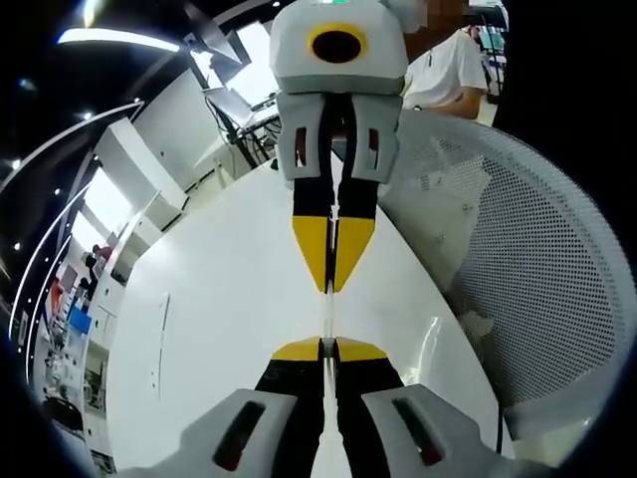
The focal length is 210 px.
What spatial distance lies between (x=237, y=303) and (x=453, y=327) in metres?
0.34

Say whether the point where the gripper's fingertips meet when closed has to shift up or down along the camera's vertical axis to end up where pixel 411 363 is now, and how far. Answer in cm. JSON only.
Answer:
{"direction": "down", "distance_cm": 8.5}

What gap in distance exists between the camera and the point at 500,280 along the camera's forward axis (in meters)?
0.17

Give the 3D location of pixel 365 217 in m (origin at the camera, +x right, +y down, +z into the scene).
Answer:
(0.026, -0.014, 0.131)

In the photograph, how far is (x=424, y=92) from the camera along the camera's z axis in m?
0.61

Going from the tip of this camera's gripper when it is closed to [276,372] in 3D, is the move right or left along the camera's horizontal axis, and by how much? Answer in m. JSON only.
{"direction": "left", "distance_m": 0.018}

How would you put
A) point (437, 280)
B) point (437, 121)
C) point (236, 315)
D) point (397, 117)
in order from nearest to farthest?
point (397, 117), point (437, 121), point (437, 280), point (236, 315)

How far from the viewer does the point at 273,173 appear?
2.152ft

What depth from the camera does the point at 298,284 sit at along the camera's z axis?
0.33 metres

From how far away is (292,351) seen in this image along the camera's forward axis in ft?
0.31

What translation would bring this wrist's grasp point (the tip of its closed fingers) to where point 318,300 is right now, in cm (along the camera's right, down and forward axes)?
(-0.7, 3.5, 16.8)

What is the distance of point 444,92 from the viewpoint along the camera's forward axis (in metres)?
0.56

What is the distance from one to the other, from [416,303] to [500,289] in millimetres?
108

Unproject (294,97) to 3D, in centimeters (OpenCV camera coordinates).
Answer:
(-2.1, -9.7, 11.7)

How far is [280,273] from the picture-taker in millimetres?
356

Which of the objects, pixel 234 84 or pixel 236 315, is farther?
pixel 234 84

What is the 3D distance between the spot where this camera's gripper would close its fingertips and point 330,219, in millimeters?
66

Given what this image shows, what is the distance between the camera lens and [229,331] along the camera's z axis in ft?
1.03

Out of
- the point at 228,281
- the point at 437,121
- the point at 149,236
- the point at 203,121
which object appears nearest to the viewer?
the point at 437,121

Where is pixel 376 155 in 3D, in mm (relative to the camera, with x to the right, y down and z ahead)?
(33, -53, 123)

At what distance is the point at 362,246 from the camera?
0.438 feet

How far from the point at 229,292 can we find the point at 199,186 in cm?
499.0

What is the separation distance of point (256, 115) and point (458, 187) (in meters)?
1.00

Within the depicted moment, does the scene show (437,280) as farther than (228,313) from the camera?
No

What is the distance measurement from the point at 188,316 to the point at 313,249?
419 millimetres

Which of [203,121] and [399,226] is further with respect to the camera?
[203,121]

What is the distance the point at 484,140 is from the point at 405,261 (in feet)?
0.62
